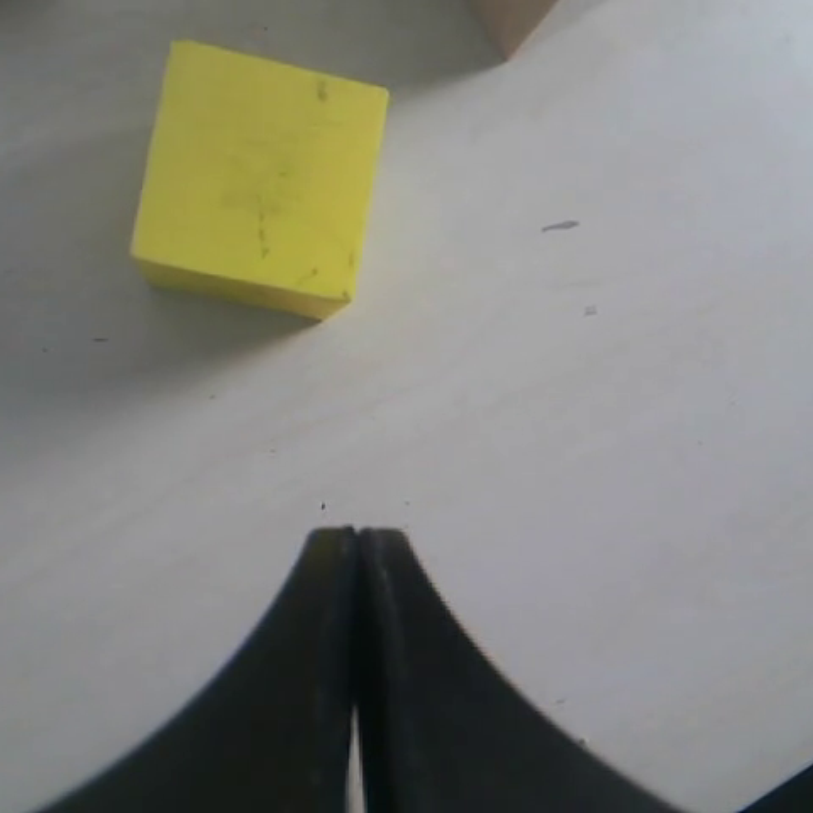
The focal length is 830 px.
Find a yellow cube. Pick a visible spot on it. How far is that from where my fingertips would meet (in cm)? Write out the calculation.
Where the fingertips would meet: pixel (367, 590), depth ≈ 12.0 cm
Yellow cube: pixel (261, 178), depth ≈ 22.7 cm
Forward = object depth - fingertip depth = 22.7 - 12.0 = 10.7 cm
Right of the fingertips ≈ -2.7 cm
Down from the fingertips ≈ -8.4 cm
Distance = sqrt(forward^2 + right^2 + down^2) = sqrt(10.7^2 + (-2.7)^2 + (-8.4)^2) = 13.9 cm
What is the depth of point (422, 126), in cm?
29.6
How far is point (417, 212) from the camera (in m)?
0.294
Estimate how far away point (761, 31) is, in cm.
31.5
